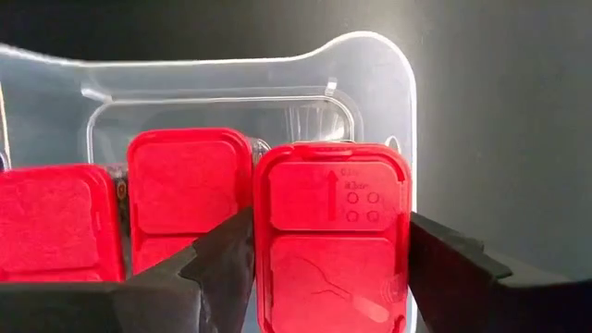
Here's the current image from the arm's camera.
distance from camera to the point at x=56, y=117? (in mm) 200 mm.
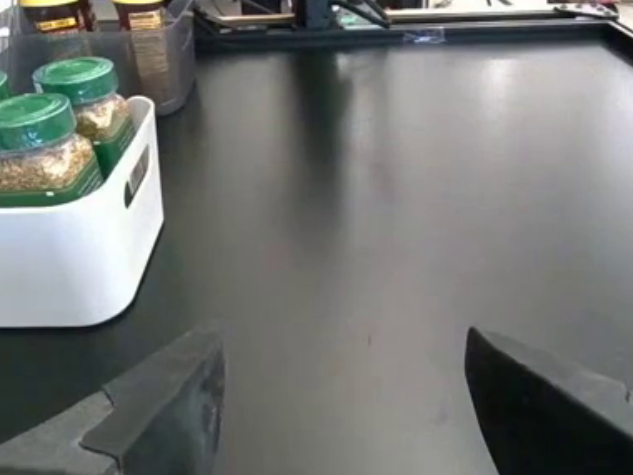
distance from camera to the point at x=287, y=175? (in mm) 431 mm.
